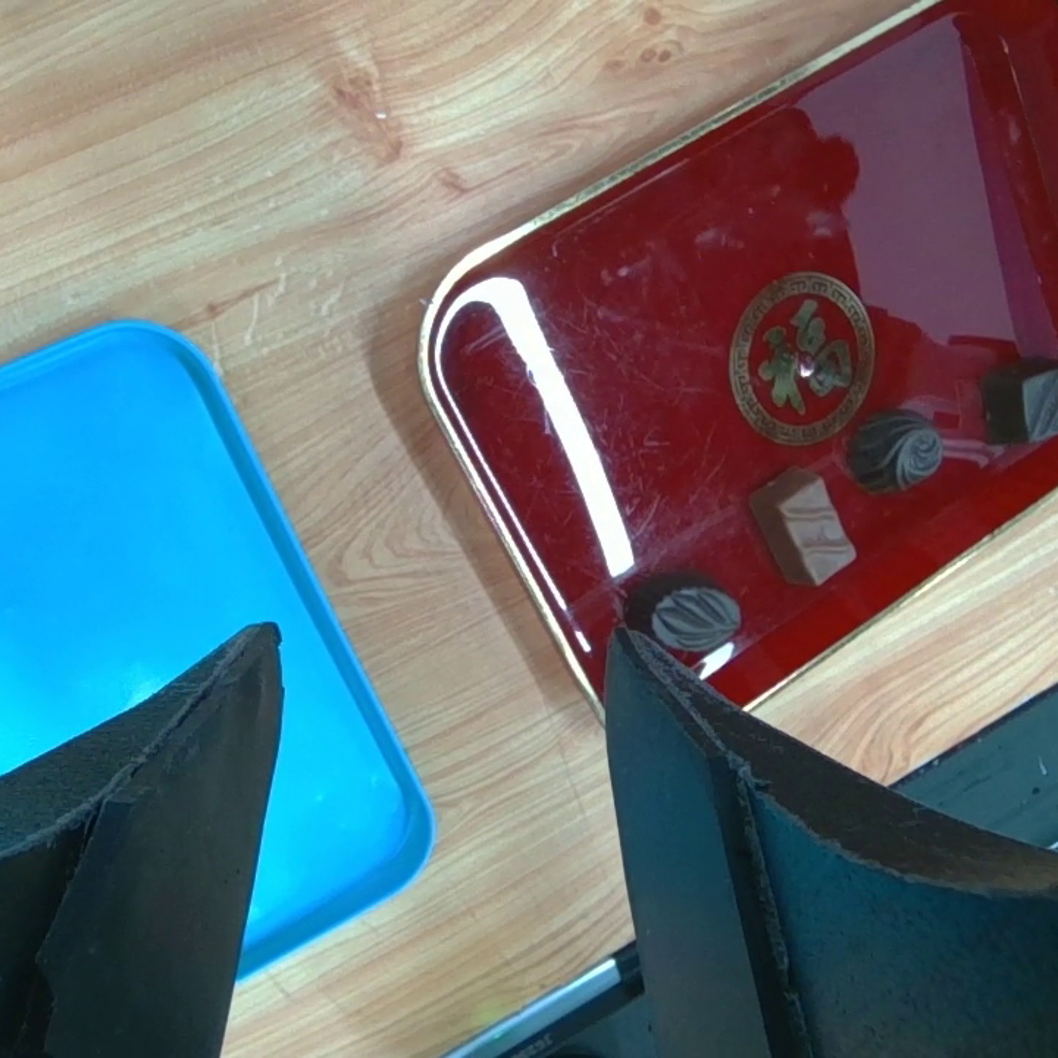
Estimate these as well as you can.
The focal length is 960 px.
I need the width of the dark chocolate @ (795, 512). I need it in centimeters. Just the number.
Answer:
2.3
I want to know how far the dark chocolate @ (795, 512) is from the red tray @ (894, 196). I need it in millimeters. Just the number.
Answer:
109
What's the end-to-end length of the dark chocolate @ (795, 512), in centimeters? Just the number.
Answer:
3.7
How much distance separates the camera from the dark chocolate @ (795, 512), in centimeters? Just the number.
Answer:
30.4
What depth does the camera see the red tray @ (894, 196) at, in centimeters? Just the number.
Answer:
30.9
